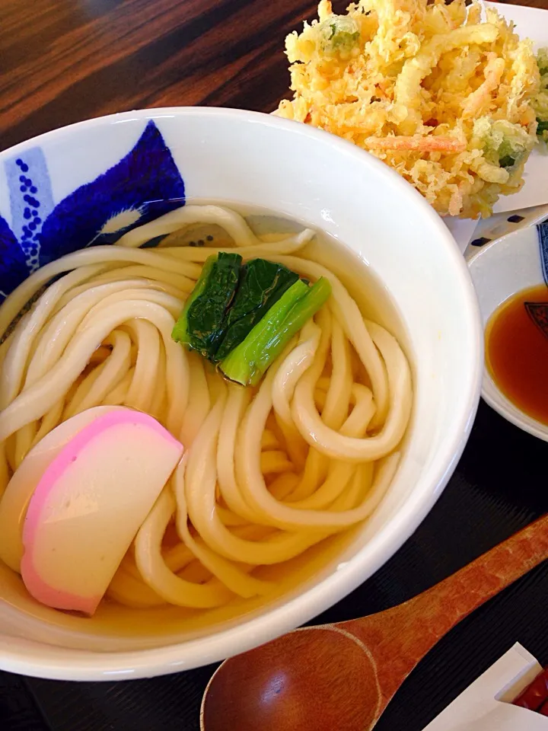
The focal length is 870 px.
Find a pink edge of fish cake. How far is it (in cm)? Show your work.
Position in the image: (44, 493)
Opposite edges: (35, 598), (111, 412)
Size in the image = sqrt((111 - 35)^2 + (598 - 412)^2) = 201 px
Real size ≈ 5.1 cm
Distance = focal length * real size / size in the image = 870 * 5.1 / 201 = 22.1 cm
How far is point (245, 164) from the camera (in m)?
0.26
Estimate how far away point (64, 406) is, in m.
0.25
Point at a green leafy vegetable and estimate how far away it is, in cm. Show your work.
Position in the image: (275, 331)
Opposite edges: (230, 380), (324, 278)
Size in the image = sqrt((324 - 230)^2 + (380 - 278)^2) = 139 px
Real size ≈ 4.1 cm
Distance = focal length * real size / size in the image = 870 * 4.1 / 139 = 25.7 cm
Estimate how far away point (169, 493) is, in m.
0.23
